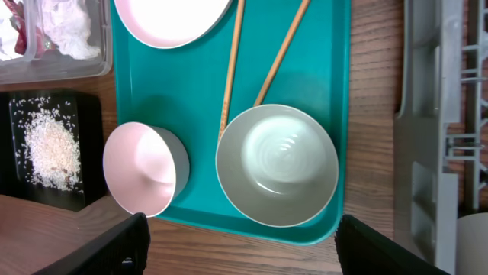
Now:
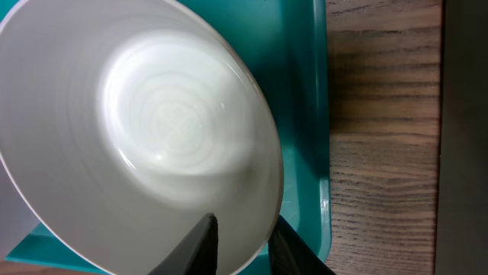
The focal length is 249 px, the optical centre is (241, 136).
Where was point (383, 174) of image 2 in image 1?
[369, 187]
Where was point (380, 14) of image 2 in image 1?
[369, 118]
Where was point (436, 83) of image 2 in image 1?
[392, 148]
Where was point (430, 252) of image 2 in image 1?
[391, 232]
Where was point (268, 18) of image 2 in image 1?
[323, 113]
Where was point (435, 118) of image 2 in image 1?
[392, 164]
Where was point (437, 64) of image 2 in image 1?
[392, 141]
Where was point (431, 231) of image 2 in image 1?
[391, 219]
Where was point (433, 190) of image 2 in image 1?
[392, 197]
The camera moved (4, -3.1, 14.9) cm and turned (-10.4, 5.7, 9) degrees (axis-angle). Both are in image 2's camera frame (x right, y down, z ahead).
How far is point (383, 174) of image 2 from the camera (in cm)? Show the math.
Same point in image 1: (369, 187)
Lens distortion: small
Corrected for the turn = (369, 187) rotated by (10.4, -5.7, -9) degrees = (340, 123)
Parallax in y = 123 − 174 = -51 px
Pixels from centre = 123 − 136 = -13 px
Depth = (focal length × move down − pixels from centre × move ahead) ÷ parallax = (249 × (-3.1) − (-13) × 14.9) ÷ (-51) = (-771.9 − (-193.7)) ÷ (-51) = -578.2 ÷ (-51) = 11.3 cm
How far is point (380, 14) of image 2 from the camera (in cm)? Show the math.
Same point in image 1: (369, 118)
Lens distortion: small
Corrected for the turn = (369, 118) rotated by (10.4, -5.7, -9) degrees = (335, 55)
Parallax in x = 335 − 380 = -45 px
Pixels from centre = 335 − 241 = 94 px
Depth = (focal length × move right − pixels from centre × move ahead) ÷ parallax = (249 × 4 − 94 × 14.9) ÷ (-45) = (996 − 1400.6) ÷ (-45) = -404.6 ÷ (-45) = 9.0 cm
